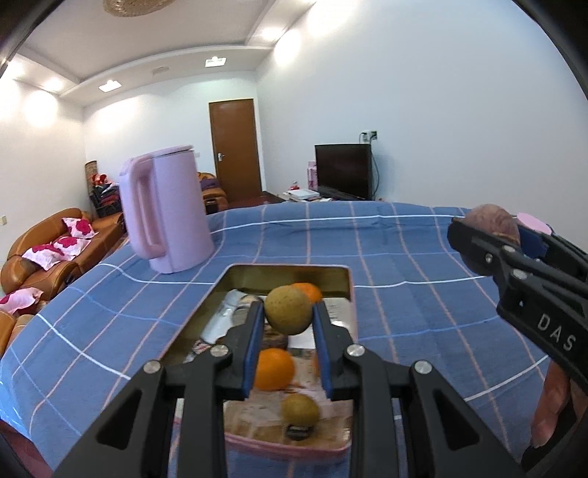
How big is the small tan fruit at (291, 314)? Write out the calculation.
Real size: about 2.7 cm
Endpoints: (272, 290), (304, 330)
Apparent size = sqrt((304 - 272)^2 + (330 - 290)^2) = 51 px
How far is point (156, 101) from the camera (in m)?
2.90
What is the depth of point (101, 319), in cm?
23.2
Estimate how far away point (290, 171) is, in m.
3.10
